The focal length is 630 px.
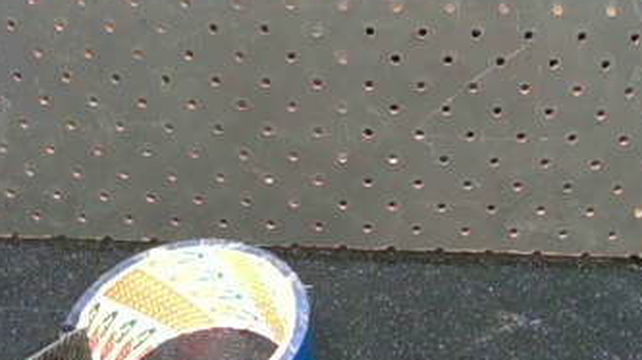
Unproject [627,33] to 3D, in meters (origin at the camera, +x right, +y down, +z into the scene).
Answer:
(0.144, -0.069, 0.279)

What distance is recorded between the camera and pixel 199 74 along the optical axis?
321mm

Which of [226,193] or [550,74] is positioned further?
[226,193]

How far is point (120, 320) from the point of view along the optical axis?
26.6 cm

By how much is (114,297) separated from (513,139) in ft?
0.635

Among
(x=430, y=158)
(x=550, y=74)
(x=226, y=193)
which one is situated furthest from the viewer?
(x=226, y=193)

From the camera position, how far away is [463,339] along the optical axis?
0.289 m

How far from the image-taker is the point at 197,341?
0.299 m

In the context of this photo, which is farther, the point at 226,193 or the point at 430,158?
the point at 226,193

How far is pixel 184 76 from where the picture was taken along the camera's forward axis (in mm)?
322

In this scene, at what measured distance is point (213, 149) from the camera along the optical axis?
0.335 metres

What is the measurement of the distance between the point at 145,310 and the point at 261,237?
0.285ft

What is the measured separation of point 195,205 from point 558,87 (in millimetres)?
197

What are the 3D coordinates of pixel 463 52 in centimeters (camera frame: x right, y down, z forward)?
(6.9, -6.1, 29.5)

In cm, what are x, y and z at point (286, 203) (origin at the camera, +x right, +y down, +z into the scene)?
(-1.7, 1.2, 33.9)

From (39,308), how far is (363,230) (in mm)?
163

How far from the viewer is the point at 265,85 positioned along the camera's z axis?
0.318 meters

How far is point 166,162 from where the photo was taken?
0.342 meters

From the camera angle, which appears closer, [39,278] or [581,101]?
[581,101]

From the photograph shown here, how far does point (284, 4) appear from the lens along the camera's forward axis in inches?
11.84

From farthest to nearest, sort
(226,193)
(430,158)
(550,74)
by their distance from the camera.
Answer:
(226,193) → (430,158) → (550,74)

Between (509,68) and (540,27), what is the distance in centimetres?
2.4

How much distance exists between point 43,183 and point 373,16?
0.661 feet
